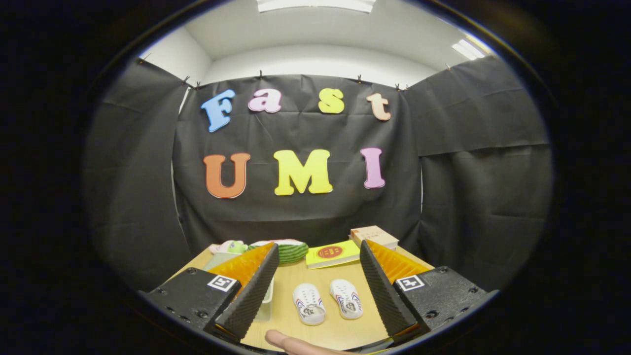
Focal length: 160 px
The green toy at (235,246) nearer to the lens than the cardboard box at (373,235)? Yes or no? Yes
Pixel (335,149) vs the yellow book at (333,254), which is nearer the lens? yellow book at (333,254)
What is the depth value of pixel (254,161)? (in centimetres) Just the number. 88.1
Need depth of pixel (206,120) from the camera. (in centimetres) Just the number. 81.6
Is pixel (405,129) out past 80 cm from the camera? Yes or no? Yes
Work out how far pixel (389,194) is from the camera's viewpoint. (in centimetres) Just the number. 104.5
